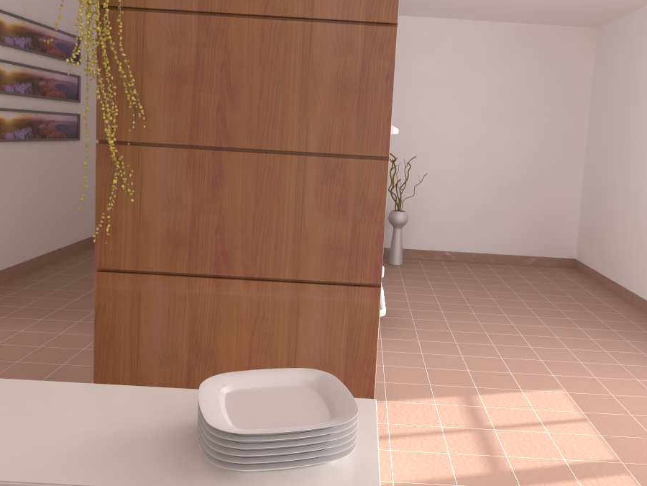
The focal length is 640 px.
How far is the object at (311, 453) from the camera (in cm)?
96.2
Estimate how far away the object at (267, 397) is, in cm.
95.7
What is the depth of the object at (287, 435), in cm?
95.9
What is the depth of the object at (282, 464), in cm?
96.3
